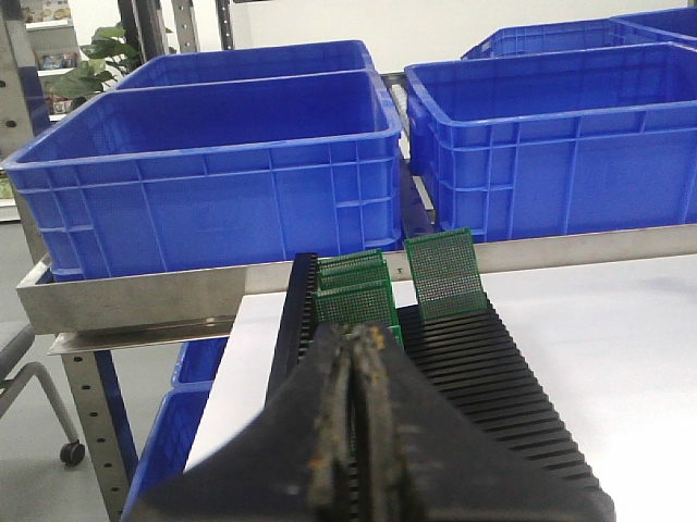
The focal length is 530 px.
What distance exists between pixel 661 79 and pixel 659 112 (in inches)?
13.46

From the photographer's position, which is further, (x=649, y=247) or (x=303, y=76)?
(x=303, y=76)

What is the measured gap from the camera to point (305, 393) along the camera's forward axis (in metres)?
0.090

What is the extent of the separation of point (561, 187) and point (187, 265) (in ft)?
1.428

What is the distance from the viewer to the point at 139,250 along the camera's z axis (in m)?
0.611

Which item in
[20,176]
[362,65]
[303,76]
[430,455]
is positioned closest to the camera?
[430,455]

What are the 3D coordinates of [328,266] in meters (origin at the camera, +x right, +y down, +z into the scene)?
(-0.019, 0.027, 0.478)

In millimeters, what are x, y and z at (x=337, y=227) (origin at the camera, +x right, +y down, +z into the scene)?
(-14, -10, 611)

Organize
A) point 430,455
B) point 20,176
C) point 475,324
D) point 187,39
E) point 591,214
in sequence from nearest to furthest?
point 430,455
point 475,324
point 20,176
point 591,214
point 187,39

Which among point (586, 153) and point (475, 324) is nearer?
point (475, 324)

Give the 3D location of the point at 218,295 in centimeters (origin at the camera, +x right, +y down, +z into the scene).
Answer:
(-15.5, 6.9, 63.2)

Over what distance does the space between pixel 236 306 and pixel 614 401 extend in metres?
0.411

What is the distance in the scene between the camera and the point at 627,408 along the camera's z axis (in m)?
0.393

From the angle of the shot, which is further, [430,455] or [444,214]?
[444,214]

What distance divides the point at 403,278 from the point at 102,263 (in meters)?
0.348

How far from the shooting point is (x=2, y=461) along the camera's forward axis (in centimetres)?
146.5

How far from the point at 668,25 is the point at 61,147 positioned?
1144 millimetres

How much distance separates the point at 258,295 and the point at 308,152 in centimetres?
17.9

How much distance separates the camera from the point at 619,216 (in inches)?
24.54

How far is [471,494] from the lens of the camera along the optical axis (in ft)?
0.189

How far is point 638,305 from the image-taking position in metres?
0.530

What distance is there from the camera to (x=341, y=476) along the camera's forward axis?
7.5cm

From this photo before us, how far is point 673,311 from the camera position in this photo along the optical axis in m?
0.511
